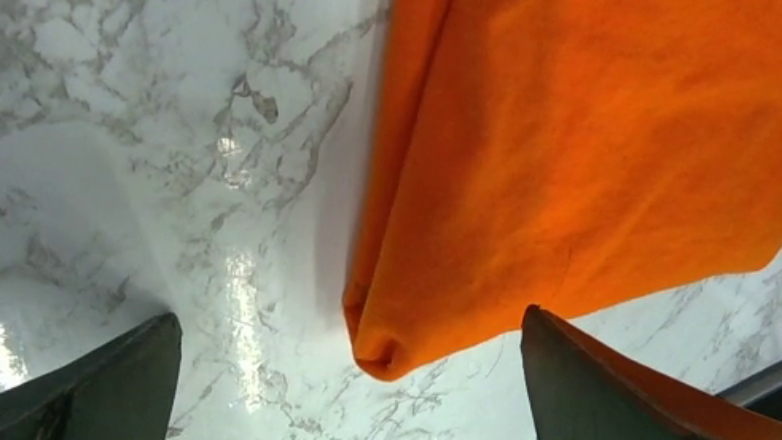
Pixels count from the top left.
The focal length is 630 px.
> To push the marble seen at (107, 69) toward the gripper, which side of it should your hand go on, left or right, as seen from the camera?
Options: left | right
left
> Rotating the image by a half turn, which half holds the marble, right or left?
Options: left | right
right
